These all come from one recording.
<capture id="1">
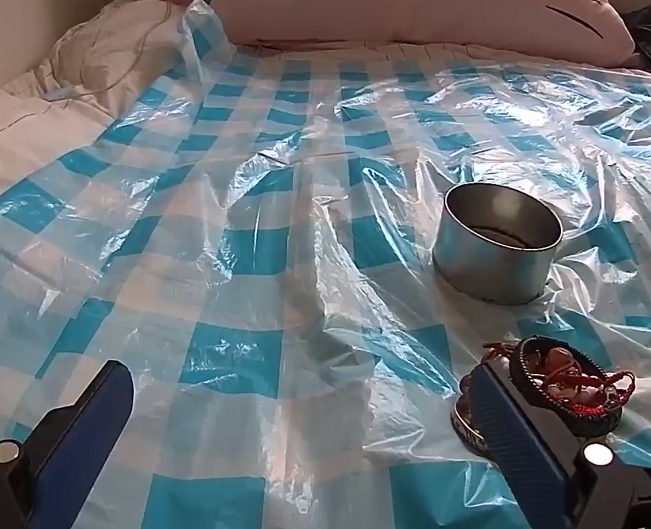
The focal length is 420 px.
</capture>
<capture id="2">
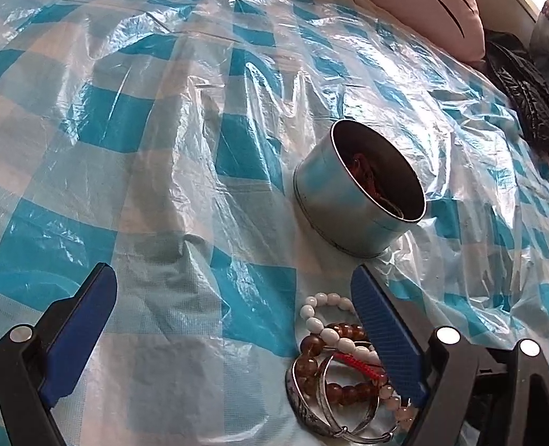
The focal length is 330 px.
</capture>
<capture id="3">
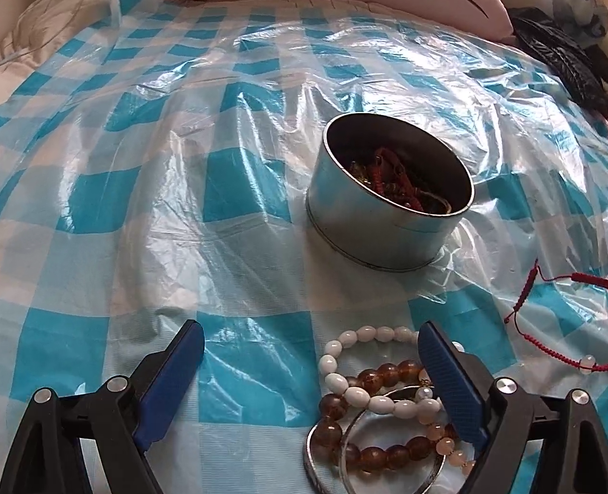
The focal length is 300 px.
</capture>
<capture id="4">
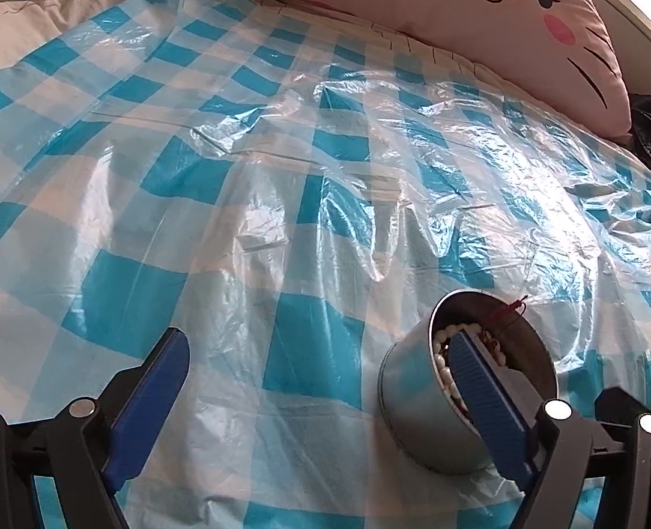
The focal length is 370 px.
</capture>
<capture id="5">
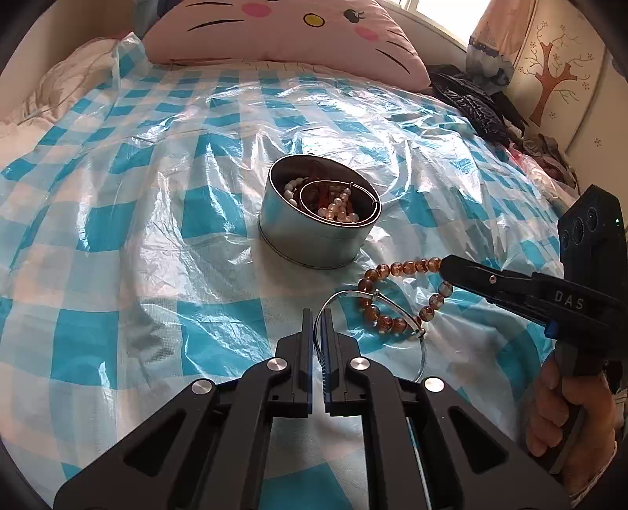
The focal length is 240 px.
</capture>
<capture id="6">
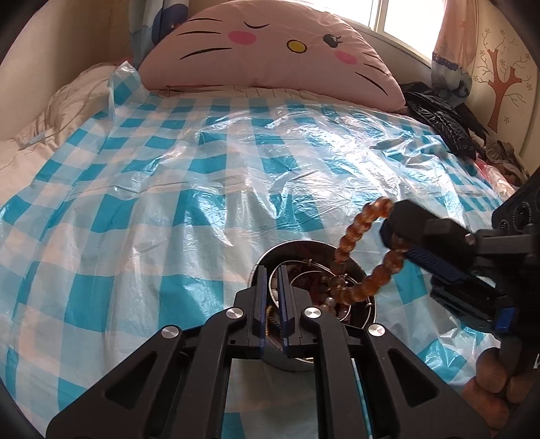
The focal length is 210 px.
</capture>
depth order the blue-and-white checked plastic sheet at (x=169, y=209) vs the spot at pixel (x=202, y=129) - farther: The spot at pixel (x=202, y=129)
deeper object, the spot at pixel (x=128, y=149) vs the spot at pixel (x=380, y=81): The spot at pixel (x=380, y=81)
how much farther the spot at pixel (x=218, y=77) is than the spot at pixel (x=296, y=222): 37 centimetres
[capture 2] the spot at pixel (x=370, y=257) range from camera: 24 centimetres
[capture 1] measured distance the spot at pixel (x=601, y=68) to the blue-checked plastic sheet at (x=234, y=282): 100 centimetres
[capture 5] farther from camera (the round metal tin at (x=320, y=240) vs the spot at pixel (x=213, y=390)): The round metal tin at (x=320, y=240)
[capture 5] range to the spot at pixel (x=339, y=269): 20 centimetres
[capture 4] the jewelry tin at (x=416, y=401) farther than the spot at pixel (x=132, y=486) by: 4 centimetres
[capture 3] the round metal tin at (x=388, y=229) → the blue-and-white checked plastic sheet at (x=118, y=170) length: 19 centimetres
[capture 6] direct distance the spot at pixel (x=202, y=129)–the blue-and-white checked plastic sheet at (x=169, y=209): 28 centimetres
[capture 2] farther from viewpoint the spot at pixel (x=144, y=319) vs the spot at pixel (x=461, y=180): The spot at pixel (x=461, y=180)
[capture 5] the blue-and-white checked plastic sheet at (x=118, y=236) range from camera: 15 centimetres
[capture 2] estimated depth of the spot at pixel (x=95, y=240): 15 centimetres
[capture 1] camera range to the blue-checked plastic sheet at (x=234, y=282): 30 centimetres
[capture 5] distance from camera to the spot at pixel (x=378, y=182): 28 centimetres
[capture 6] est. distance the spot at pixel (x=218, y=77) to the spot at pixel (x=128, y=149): 47 centimetres
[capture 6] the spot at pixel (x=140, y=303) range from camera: 13 centimetres
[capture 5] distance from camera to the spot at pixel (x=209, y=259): 16 centimetres
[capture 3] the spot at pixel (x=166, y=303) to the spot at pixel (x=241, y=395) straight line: 5 centimetres
